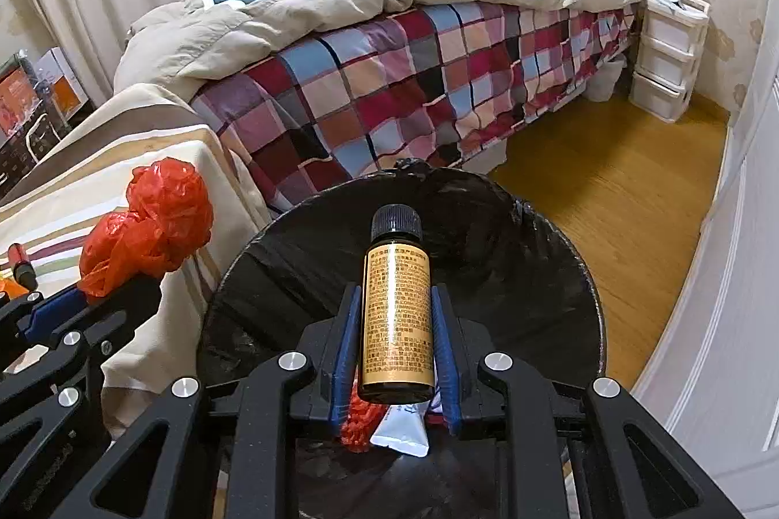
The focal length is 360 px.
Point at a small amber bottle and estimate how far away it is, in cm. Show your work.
Position in the image: (397, 308)
Opposite edges: (362, 304), (432, 304)
Size in pixels = 432 - 362 = 70 px
True size: about 2.2 cm
Depth = focal length * true size / size in pixels = 360 * 2.2 / 70 = 11.3 cm
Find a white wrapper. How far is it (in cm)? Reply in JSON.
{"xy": [403, 429], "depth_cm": 21.4}
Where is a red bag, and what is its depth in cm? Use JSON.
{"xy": [155, 216], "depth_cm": 11.0}
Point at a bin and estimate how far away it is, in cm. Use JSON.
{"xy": [535, 250], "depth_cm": 25.2}
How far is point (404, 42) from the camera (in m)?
0.53
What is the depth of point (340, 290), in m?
0.31
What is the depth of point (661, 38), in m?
1.05
